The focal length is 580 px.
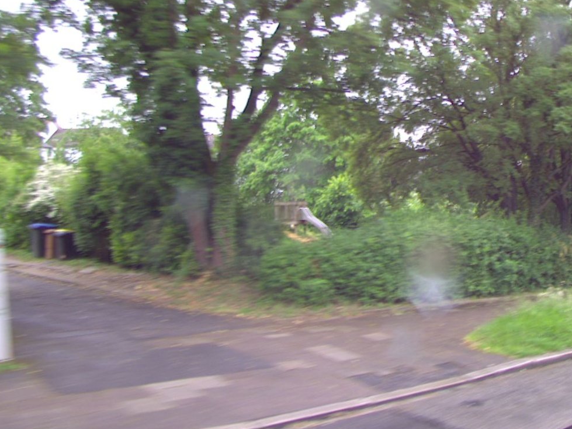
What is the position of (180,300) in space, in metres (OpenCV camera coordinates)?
(-2.12, 1.69, 12.00)

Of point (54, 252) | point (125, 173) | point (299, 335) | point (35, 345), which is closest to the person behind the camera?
point (35, 345)

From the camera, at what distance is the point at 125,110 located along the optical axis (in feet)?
43.1

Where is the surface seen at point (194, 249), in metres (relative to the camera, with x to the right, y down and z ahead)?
(-2.05, 0.77, 13.42)

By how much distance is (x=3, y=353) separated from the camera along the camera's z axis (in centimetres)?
694

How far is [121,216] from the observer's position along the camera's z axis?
661 inches

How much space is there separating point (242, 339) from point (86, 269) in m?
9.82

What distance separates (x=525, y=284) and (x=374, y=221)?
4813 millimetres

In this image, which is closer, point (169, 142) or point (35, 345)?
point (35, 345)

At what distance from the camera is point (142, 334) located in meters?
8.62

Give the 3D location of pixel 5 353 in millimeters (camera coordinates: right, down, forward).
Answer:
(-3423, 1653, 7501)

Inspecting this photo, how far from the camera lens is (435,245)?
11747 millimetres

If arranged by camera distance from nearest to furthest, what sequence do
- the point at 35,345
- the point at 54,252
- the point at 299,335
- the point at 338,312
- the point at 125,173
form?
the point at 35,345
the point at 299,335
the point at 338,312
the point at 125,173
the point at 54,252

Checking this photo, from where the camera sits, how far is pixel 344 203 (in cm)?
4120

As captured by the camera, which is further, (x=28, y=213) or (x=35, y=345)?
(x=28, y=213)

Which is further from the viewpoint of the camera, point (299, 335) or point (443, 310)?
point (443, 310)

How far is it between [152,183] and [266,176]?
3098cm

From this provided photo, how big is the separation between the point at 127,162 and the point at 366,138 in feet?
25.1

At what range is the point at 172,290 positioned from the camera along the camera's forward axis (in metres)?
12.9

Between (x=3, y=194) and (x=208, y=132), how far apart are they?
43.4 feet

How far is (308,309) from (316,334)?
6.72 feet

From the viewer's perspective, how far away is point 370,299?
11067mm

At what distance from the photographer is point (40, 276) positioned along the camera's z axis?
15753 millimetres
